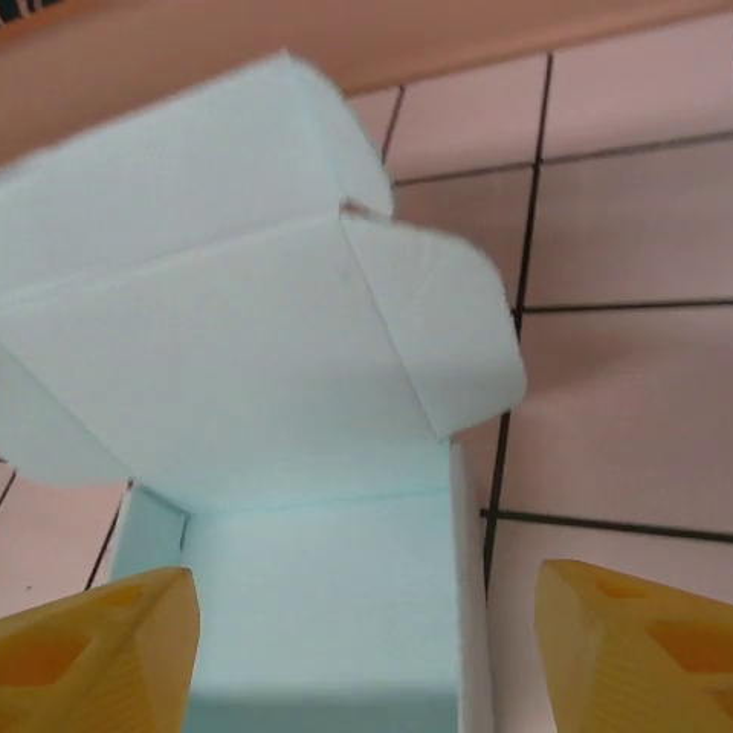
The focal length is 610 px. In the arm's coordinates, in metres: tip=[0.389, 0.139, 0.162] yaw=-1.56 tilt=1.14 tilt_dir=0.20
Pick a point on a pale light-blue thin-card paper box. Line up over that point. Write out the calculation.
Pale light-blue thin-card paper box: pixel (214, 324)
Going straight down, the gripper lands at: (529, 716)
Error right in the image ≈ -0.065 m
Error up in the image ≈ 0.106 m
Image right, in the arm's axes = (cos(yaw), sin(yaw)) = (cos(-1.56), sin(-1.56)) = (0.011, -1.000)
Image up, in the arm's axes = (-sin(yaw), cos(yaw)) = (1.000, 0.011)
Move = error right · image right + error up · image up = -0.065 · (0.011, -1.000) + 0.106 · (1.000, 0.011) = (0.105, 0.066) m
New position = tip + move = (0.389, 0.139) + (0.105, 0.066) = (0.494, 0.205) m
Distance to move = √(0.105² + 0.066²) = 0.124 m
Already lined up (within 0.02 m)? 0.124 ≥ 0.02, so no
